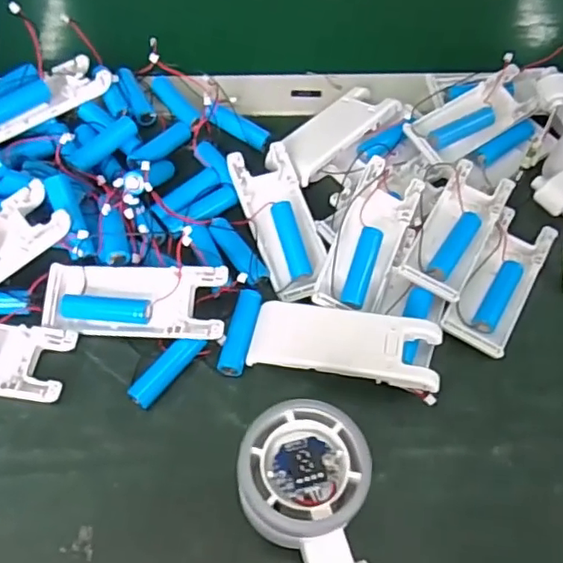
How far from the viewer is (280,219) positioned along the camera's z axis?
0.370 meters

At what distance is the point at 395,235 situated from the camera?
37.3 cm

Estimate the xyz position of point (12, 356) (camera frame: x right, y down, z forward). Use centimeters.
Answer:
(-14.9, 4.2, 32.8)

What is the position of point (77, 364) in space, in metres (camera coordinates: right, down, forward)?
(-0.114, 0.047, 0.332)

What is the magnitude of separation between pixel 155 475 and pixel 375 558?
11.8cm

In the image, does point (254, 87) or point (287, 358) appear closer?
point (287, 358)

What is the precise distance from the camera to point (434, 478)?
0.314 metres

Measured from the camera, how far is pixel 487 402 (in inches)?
13.22

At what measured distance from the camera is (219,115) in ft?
1.337

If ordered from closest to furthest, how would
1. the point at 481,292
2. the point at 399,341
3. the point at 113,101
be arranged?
1. the point at 399,341
2. the point at 481,292
3. the point at 113,101

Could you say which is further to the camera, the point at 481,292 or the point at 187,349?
the point at 481,292

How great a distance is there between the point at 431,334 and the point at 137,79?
278mm

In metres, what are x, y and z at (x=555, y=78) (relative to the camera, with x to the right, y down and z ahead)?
(0.187, -0.139, 0.405)

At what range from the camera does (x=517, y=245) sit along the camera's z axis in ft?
1.270

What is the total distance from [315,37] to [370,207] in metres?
0.343

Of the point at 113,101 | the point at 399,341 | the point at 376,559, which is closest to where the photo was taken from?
the point at 376,559

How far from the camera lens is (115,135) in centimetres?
39.8

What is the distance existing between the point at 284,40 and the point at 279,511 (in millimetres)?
533

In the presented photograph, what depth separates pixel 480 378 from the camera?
0.341 meters

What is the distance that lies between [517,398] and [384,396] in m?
0.077

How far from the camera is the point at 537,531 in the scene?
0.301 m

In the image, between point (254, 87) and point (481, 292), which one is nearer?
point (481, 292)

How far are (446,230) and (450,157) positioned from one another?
0.069 meters
